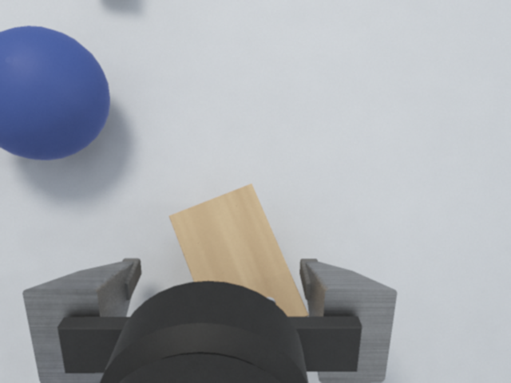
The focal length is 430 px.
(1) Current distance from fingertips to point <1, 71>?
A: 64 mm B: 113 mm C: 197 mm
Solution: B
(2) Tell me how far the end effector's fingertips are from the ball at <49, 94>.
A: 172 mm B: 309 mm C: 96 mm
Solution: C
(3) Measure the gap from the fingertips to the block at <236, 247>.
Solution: 23 mm
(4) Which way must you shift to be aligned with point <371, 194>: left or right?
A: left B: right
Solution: B
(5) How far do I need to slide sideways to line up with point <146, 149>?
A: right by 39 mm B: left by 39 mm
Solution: B
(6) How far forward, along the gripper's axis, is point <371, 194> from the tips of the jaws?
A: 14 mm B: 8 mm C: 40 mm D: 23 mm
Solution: C
